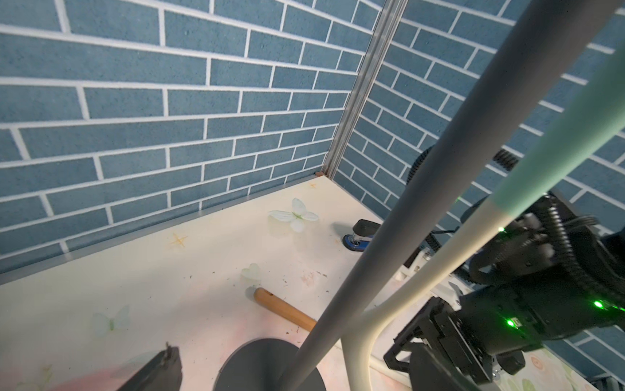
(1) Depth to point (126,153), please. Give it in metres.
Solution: About 0.325m.
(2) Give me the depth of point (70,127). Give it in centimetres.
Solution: I'd say 26.6cm.
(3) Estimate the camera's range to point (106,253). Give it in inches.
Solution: The camera is 13.2in from point (106,253).
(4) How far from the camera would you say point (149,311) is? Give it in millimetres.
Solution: Maybe 298mm.
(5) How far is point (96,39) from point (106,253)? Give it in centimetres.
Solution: Looks like 26.0cm.
